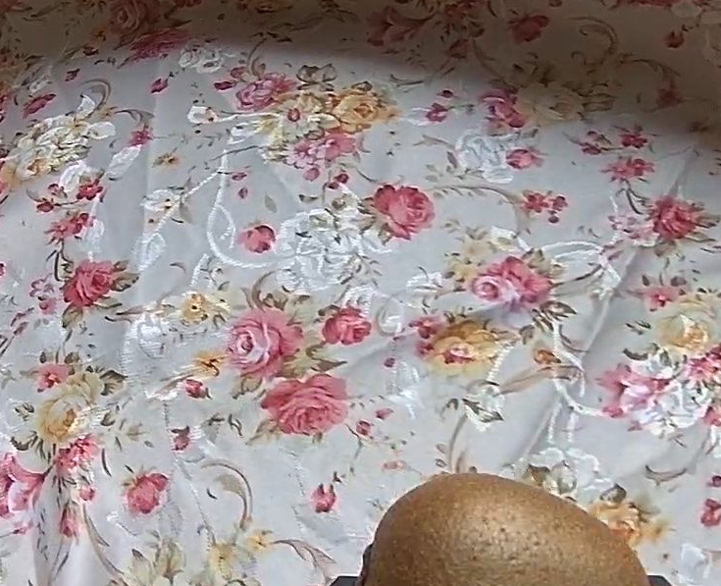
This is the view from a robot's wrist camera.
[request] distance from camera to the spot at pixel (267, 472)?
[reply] 246mm
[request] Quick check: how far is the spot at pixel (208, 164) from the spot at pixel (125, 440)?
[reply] 122mm
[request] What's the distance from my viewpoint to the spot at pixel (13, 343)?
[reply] 278mm
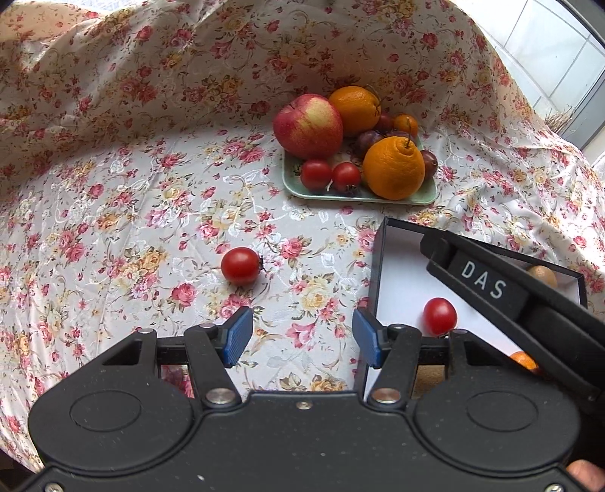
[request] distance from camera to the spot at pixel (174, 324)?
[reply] 236mm
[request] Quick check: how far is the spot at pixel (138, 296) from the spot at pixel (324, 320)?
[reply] 184mm
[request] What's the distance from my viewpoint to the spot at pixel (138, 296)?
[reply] 244mm
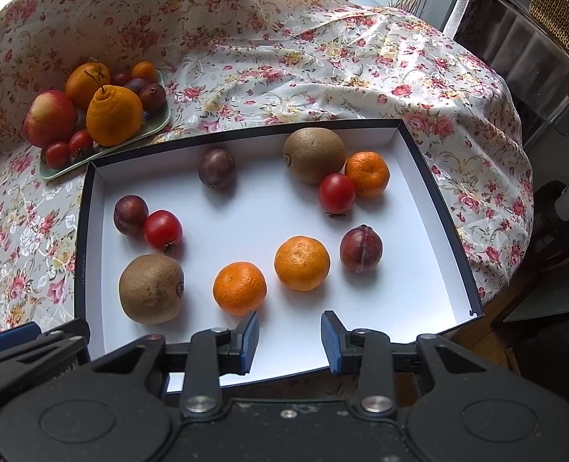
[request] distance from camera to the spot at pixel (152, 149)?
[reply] 258mm
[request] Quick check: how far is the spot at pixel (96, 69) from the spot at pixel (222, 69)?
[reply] 176mm
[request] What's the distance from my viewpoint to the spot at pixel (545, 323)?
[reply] 484mm
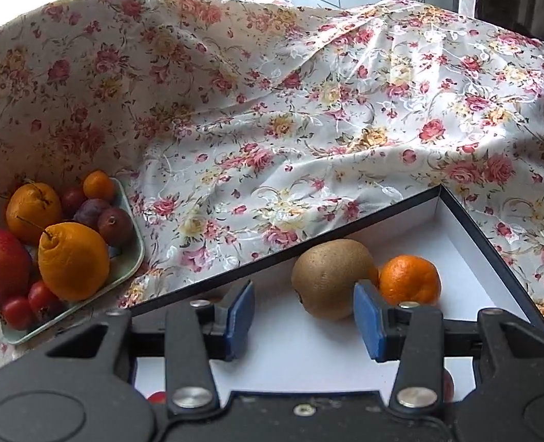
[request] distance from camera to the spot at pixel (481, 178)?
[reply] 284mm
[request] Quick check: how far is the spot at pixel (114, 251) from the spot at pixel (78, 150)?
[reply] 130mm
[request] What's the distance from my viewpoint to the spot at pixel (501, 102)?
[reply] 288mm
